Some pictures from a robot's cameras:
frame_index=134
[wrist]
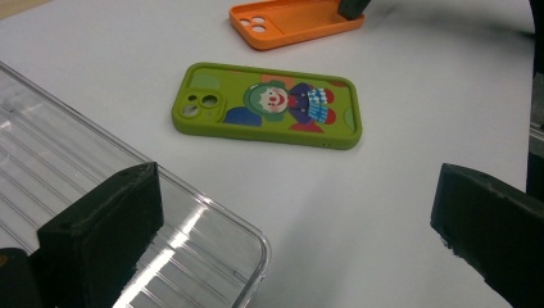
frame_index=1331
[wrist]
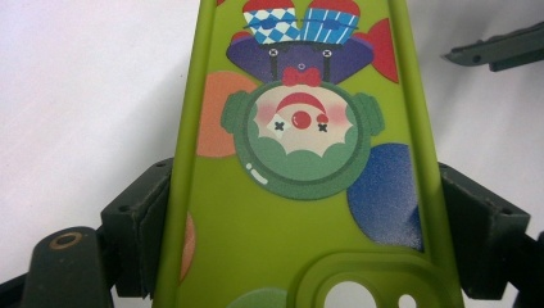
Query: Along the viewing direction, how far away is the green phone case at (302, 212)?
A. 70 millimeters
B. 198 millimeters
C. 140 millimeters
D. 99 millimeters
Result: A
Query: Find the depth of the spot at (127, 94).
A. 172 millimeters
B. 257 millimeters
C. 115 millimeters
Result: A
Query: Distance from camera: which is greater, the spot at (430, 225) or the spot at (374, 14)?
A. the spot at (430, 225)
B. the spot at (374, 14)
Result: B
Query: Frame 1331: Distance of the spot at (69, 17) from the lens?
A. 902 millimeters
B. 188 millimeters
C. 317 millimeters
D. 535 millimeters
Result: B
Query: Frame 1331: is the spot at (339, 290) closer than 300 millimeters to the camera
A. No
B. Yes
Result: B
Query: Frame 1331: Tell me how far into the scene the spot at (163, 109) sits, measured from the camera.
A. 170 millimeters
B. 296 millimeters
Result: A
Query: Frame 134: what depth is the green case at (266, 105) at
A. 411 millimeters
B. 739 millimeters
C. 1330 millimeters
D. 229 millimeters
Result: D
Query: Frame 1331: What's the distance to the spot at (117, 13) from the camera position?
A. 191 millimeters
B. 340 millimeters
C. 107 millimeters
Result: A
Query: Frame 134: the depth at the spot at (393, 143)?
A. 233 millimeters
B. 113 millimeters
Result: A
